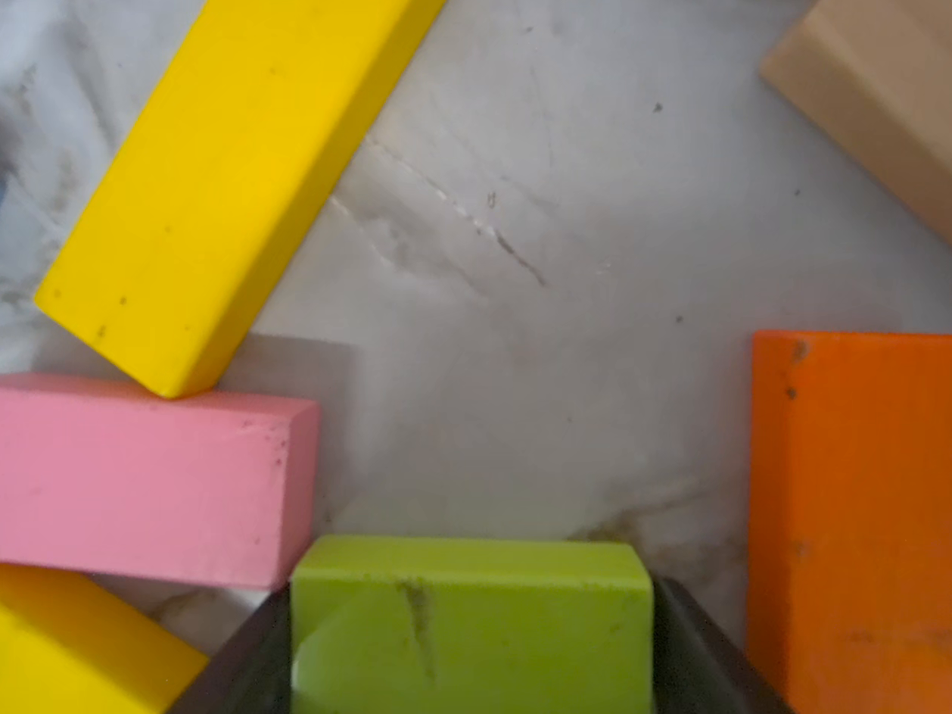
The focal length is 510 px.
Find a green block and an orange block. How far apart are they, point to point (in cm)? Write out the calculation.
Green block: at (471, 650), depth ≈ 8.1 cm
Orange block: at (860, 401), depth ≈ 8.1 cm
Offset across the image ≈ 7.3 cm
Depth offset = 8.1 - 8.1 = 0.0 cm
Straight-line distance = sqrt(offset across the image^2 + depth offset^2) = sqrt(7.3^2 + 0.0^2) = 7.3 cm
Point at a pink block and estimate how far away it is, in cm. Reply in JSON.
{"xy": [98, 477], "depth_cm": 8.6}
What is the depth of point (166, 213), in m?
0.086
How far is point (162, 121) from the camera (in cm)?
8.5
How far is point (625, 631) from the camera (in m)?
0.081
